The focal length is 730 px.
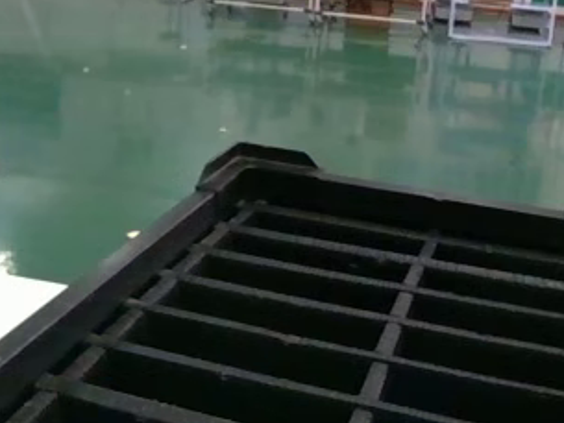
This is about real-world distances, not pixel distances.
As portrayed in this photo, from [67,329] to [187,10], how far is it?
623.9 cm

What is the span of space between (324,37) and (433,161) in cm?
265.7

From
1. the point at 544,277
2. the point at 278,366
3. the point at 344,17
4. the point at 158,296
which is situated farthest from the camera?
the point at 344,17

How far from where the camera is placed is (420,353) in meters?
0.41

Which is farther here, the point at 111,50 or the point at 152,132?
the point at 111,50

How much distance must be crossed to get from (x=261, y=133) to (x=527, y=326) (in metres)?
3.08

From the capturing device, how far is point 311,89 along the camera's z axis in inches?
166.16

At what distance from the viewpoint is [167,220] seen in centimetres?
47.8

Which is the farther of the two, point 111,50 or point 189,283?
point 111,50

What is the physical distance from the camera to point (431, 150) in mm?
3386

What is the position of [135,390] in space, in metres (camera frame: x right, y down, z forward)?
(-0.073, 0.090, 0.386)

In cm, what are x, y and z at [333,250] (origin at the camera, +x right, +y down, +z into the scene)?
(3.6, 2.6, 49.7)

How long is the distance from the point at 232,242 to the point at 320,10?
5858 millimetres

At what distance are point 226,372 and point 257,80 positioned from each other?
13.445 ft

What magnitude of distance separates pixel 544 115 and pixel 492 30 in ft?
7.22

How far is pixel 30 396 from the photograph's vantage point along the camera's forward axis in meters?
0.36

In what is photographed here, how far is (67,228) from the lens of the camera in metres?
2.49

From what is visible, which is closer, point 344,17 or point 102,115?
point 102,115

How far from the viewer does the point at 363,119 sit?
3.75 metres

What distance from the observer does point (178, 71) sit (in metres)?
4.45

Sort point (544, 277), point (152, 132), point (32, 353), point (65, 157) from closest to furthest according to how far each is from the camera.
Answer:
point (32, 353) < point (544, 277) < point (65, 157) < point (152, 132)

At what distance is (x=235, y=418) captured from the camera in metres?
0.37

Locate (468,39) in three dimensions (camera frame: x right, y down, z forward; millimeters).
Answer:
(1578, -1454, 5930)
